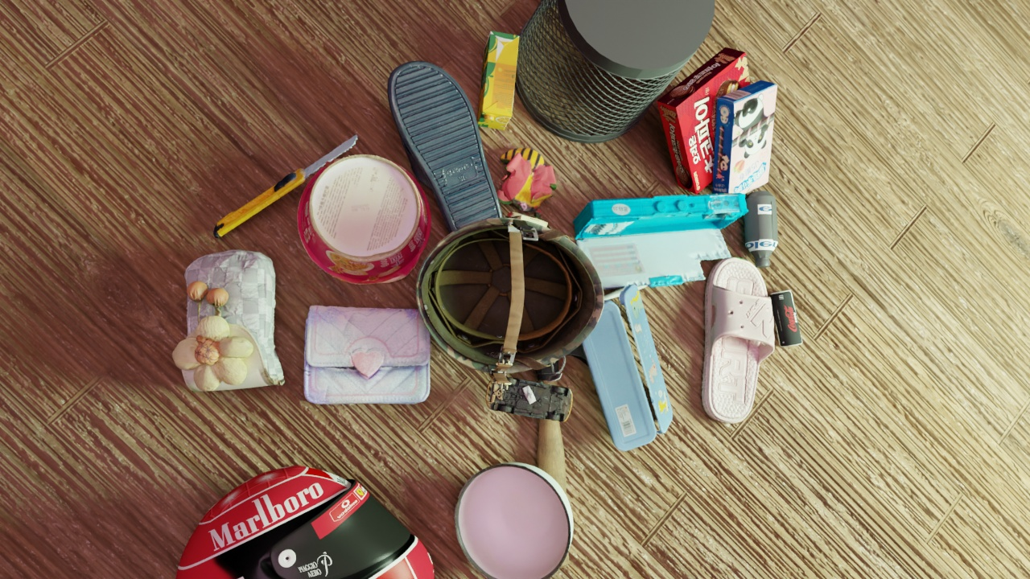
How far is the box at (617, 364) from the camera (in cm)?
98.9
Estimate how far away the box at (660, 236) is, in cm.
102.3
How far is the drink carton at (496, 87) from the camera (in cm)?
102.3
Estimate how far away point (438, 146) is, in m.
0.953
